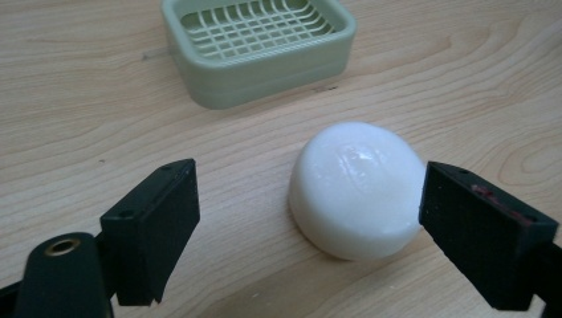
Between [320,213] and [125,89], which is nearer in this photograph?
[320,213]

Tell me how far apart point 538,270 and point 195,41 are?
0.673 feet

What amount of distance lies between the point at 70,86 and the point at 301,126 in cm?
15.2

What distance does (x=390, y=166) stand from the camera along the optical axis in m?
0.134

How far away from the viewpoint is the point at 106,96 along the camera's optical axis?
0.602ft

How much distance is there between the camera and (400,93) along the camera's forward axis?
21.3 cm

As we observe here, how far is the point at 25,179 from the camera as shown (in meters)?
0.149

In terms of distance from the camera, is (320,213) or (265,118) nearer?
(320,213)

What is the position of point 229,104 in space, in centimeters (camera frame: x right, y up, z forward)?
(-3.2, 3.5, 18.6)

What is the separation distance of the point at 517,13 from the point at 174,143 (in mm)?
359

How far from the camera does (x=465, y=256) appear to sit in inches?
2.91

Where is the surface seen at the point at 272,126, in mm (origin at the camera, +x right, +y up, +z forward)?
(-5, 20, 184)

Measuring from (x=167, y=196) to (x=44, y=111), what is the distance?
0.513 feet

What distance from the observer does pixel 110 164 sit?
0.159 meters

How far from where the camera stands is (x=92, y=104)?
0.587ft

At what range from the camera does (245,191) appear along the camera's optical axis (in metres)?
0.159

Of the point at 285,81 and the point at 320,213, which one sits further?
the point at 285,81

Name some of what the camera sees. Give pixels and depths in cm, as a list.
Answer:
- white soap bar (358, 190): 12.7 cm
